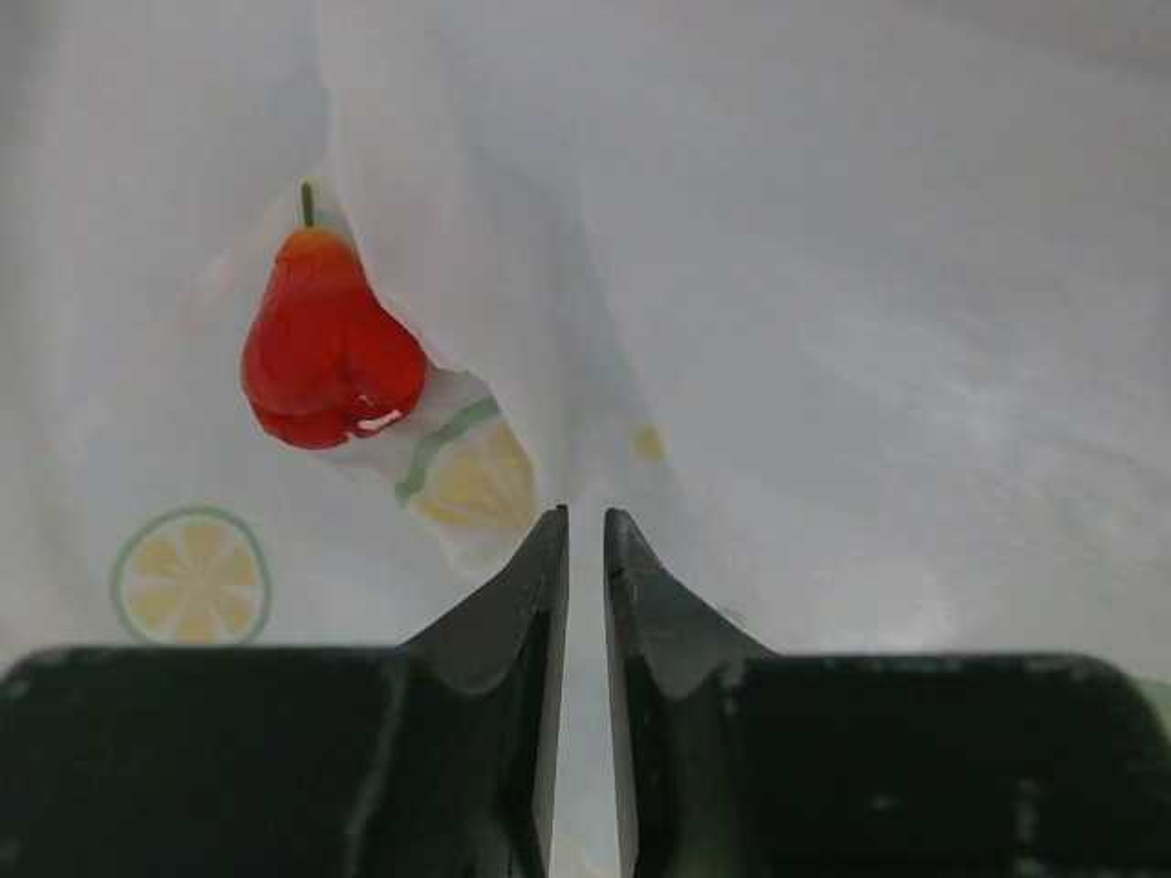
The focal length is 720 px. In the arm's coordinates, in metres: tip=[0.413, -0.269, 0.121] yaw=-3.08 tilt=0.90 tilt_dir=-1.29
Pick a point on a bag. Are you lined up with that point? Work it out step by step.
Bag: at (842, 275)
Spot straight below the gripper: (663, 491)
Offset right in the picture ≈ 0.058 m
Offset up in the picture ≈ 0.069 m
Picture right, in the arm's axes = (cos(yaw), sin(yaw)) = (cos(-3.08), sin(-3.08)) = (-0.998, -0.062)
Picture up, in the arm's axes = (-sin(yaw), cos(yaw)) = (0.062, -0.998)
Move = offset right × picture right + offset up × picture up = 0.058 × (-0.998, -0.062) + 0.069 × (0.062, -0.998) = (-0.054, -0.072) m
Goal = tip + move = (0.413, -0.269) + (-0.054, -0.072) = (0.359, -0.341) m
Length of the move = √((-0.054)² + (-0.072)²) = 0.090 m
Lined up (within 0.02 m)? 0.090 ≥ 0.02, so no
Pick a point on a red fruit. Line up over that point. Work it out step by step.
Red fruit: at (332, 350)
Spot straight below the gripper: (663, 491)
Offset right in the picture ≈ -0.107 m
Offset up in the picture ≈ 0.049 m
Picture right, in the arm's axes = (cos(yaw), sin(yaw)) = (cos(-3.08), sin(-3.08)) = (-0.998, -0.062)
Picture up, in the arm's axes = (-sin(yaw), cos(yaw)) = (0.062, -0.998)
Move = offset right × picture right + offset up × picture up = -0.107 × (-0.998, -0.062) + 0.049 × (0.062, -0.998) = (0.110, -0.042) m
Goal = tip + move = (0.413, -0.269) + (0.110, -0.042) = (0.523, -0.311) m
Length of the move = √(0.110² + (-0.042)²) = 0.118 m
Lined up before the move (within 0.02 m)? 0.118 ≥ 0.02, so no
